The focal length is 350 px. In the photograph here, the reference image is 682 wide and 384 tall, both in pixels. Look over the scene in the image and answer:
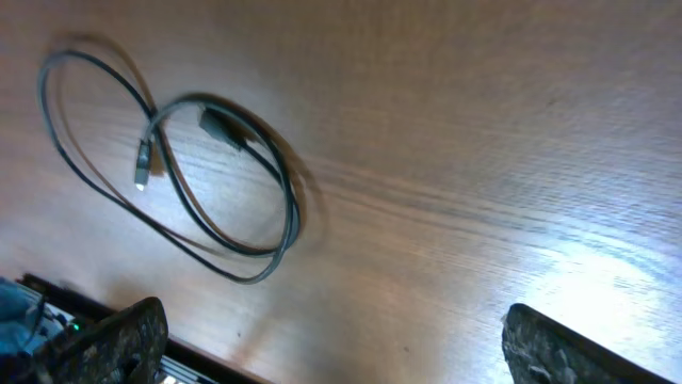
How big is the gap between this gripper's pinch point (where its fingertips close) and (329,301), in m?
0.222

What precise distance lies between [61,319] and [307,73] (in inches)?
25.54

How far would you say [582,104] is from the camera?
16.1cm

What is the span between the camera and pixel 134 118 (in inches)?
11.77

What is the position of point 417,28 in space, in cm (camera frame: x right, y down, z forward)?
(4.0, -8.3, 17.4)

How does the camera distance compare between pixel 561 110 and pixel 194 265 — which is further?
pixel 194 265

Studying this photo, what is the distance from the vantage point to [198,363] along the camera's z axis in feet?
1.595

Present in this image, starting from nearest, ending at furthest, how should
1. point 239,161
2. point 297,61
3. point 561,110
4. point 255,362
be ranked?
point 561,110 < point 297,61 < point 239,161 < point 255,362

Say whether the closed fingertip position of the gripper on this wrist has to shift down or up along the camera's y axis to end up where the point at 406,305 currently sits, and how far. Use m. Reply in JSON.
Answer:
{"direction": "down", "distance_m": 0.055}

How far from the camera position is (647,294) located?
191 millimetres

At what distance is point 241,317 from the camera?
38.7 cm

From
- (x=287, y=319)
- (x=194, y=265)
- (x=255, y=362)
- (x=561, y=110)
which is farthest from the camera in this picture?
(x=255, y=362)

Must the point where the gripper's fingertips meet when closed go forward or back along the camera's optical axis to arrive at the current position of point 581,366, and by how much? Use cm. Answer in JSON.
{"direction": "back", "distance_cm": 2.9}

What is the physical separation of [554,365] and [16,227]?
729 mm

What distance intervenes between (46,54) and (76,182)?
149mm

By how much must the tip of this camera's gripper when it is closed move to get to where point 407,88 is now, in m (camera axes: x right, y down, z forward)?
(0.039, -0.092, 0.096)

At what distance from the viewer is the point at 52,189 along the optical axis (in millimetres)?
428

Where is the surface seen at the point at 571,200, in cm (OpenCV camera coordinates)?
(12.5, 0.5, 18.3)

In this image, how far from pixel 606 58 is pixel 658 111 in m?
0.033

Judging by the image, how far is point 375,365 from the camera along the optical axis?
12.84 inches

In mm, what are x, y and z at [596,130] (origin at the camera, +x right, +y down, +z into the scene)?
(123, -29, 164)

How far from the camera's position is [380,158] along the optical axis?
218mm

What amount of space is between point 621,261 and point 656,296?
2.7 centimetres

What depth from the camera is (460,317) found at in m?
0.254

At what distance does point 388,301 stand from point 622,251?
0.514 ft

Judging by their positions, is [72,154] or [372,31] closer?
[372,31]
